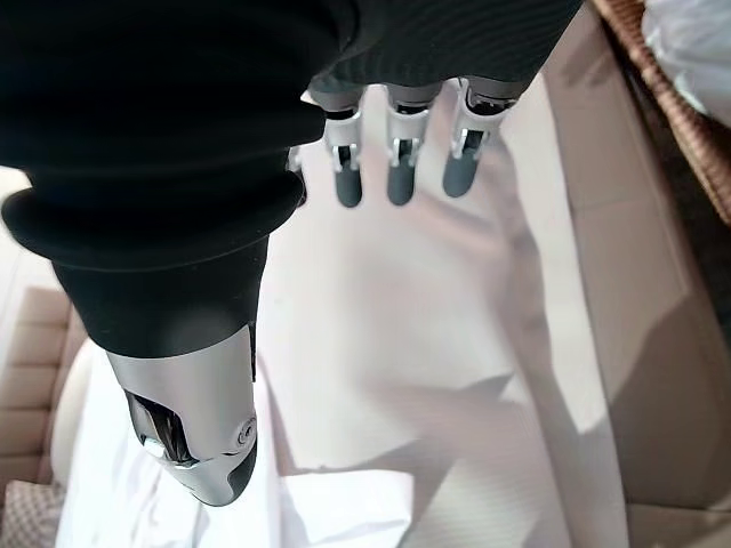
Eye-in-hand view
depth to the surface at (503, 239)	34 centimetres
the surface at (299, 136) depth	6 centimetres
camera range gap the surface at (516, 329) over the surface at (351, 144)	15 centimetres
